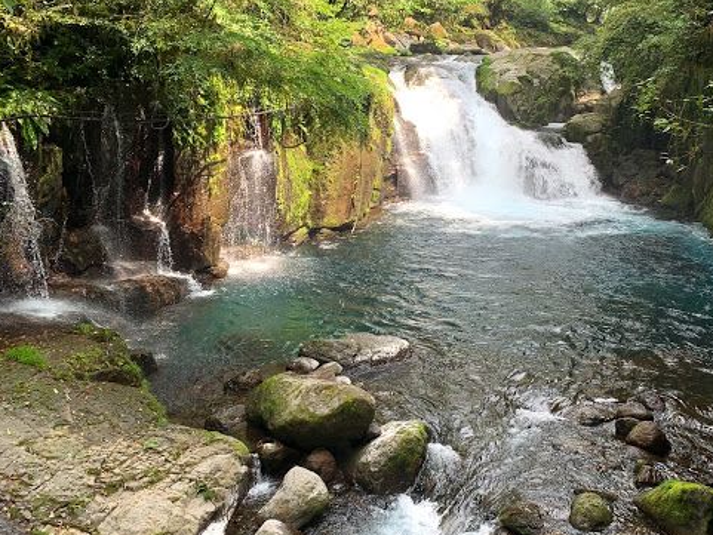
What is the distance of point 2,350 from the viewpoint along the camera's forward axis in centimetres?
803

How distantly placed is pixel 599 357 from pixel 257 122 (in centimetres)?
865

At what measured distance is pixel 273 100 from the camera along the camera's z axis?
1290 cm

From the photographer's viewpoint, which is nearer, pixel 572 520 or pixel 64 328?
pixel 572 520

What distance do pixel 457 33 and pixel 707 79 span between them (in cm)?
1715

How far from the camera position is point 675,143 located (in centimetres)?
1737

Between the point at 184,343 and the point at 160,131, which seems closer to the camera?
the point at 184,343

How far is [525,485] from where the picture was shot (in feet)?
21.8

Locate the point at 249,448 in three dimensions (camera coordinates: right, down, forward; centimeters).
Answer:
(-110, 192, 730)

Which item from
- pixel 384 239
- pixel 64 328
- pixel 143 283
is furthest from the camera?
pixel 384 239

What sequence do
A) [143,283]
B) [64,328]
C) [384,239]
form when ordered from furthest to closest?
[384,239] > [143,283] > [64,328]

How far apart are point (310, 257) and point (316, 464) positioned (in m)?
7.96

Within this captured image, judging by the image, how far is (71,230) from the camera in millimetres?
11400

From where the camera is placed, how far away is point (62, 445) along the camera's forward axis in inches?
249

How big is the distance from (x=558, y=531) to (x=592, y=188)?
16298mm

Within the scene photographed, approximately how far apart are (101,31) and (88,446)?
688 centimetres

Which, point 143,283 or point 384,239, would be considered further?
point 384,239

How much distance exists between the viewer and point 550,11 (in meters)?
29.7

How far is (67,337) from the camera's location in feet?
28.7

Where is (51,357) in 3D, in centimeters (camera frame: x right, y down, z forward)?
(-342, 100, 801)

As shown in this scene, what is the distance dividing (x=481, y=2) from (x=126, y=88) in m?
23.0

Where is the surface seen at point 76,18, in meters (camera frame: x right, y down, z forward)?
(-3.87, -3.50, 9.44)

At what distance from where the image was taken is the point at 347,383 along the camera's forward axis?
7750 mm
